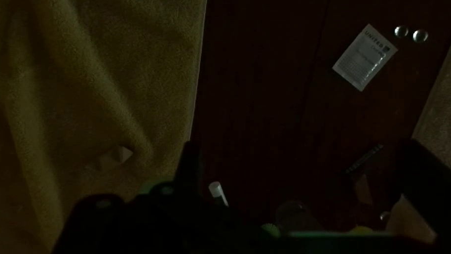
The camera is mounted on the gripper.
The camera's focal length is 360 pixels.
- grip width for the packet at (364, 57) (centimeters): 7.7
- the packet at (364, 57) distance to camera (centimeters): 50.9
